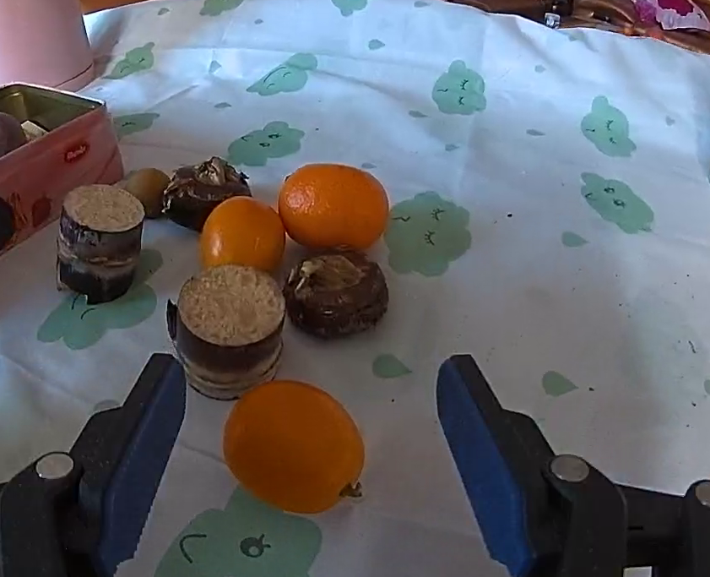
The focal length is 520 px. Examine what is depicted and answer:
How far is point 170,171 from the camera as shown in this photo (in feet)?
0.954

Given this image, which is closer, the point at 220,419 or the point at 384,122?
the point at 220,419

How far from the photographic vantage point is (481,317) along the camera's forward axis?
0.205 metres

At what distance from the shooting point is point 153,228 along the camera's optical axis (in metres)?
0.246

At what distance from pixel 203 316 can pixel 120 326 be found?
62 millimetres

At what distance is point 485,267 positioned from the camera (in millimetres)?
228

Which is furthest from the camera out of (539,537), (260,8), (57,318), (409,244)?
(260,8)

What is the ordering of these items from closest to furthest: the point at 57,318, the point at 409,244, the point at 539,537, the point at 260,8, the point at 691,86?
the point at 539,537, the point at 57,318, the point at 409,244, the point at 691,86, the point at 260,8

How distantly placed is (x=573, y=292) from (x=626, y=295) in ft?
0.090

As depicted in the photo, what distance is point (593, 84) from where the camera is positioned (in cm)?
35.7

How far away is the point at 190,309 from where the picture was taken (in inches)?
6.20

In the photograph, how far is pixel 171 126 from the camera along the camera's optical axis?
338 mm

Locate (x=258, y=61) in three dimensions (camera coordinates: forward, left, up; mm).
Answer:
(420, 83, 199)

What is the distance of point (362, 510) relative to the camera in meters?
0.143

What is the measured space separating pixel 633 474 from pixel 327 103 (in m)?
0.320

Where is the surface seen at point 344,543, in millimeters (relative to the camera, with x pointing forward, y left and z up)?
(135, 2, -73)

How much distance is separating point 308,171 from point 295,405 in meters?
0.116

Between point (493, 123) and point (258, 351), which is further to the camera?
point (493, 123)

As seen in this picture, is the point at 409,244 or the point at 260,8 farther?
the point at 260,8

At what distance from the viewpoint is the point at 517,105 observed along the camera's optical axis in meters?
0.373

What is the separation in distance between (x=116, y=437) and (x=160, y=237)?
0.177 m

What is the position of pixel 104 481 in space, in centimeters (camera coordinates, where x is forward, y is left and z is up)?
(6.9, 3.8, -3.1)

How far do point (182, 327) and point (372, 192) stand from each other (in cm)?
10.0
